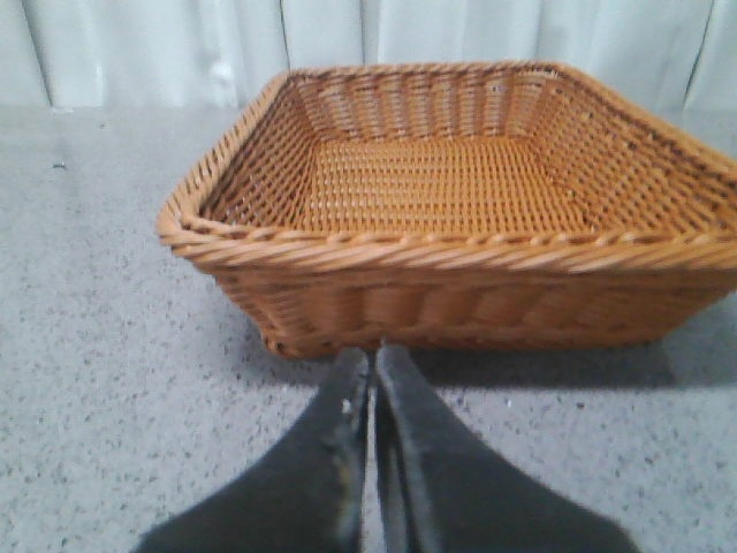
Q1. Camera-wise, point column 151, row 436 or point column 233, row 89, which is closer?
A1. point column 151, row 436

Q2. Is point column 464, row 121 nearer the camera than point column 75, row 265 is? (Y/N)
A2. N

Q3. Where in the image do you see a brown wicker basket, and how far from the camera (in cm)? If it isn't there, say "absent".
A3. column 461, row 260, 18.4 cm

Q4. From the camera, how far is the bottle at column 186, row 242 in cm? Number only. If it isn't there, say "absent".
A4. absent

